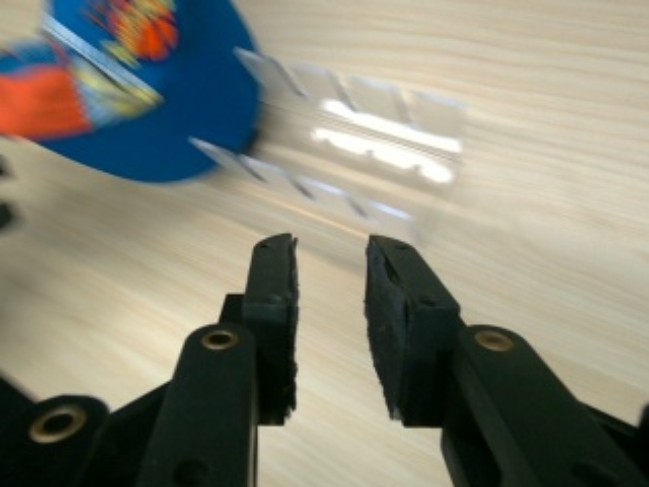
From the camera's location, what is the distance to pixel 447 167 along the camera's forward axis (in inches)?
11.91

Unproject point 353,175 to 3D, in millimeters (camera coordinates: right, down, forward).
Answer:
(21, -49, 321)

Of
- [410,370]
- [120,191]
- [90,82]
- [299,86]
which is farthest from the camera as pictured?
[120,191]

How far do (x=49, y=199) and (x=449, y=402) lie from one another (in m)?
0.44

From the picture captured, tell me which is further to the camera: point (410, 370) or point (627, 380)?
point (627, 380)

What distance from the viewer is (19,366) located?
1.210 feet

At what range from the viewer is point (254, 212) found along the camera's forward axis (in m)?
0.34

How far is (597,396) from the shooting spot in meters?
0.25

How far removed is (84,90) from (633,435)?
264 mm

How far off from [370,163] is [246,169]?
90mm

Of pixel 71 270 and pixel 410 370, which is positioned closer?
pixel 410 370

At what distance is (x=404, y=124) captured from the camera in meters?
0.32

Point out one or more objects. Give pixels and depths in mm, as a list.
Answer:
- rack [370,130]: 325 mm

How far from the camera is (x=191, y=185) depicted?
364mm

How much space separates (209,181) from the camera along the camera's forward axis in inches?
14.13

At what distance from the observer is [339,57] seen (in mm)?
349

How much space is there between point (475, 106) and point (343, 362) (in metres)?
0.19

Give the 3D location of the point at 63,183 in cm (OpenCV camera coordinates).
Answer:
(-25.2, -5.8, 40.7)
